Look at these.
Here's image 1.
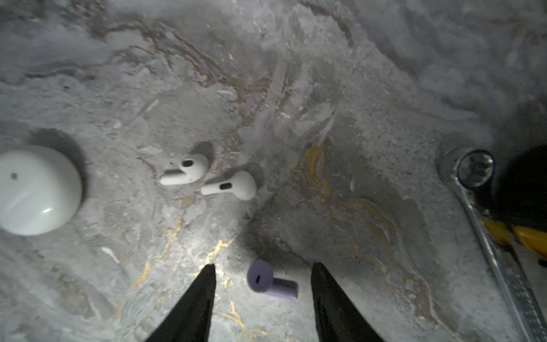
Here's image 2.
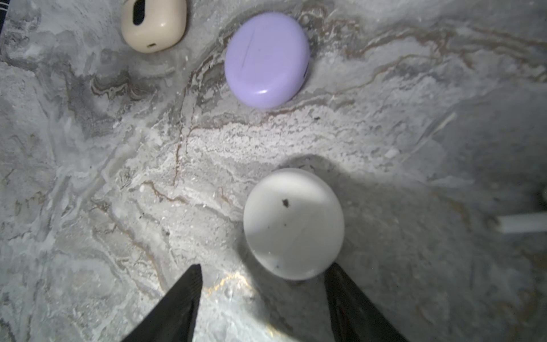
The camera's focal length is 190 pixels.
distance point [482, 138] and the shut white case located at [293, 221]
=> roughly 9.0cm
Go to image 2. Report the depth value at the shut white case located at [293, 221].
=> roughly 8.8cm
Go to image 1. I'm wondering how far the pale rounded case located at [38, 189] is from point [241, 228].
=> roughly 11.4cm
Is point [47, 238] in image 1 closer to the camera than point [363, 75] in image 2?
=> no
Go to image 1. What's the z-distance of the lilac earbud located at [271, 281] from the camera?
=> roughly 11.0cm
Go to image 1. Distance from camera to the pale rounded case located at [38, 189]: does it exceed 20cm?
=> no
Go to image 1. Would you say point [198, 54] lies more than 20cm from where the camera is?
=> no
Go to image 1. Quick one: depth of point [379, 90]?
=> roughly 11.0cm
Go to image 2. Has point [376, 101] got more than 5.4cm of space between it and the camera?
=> yes
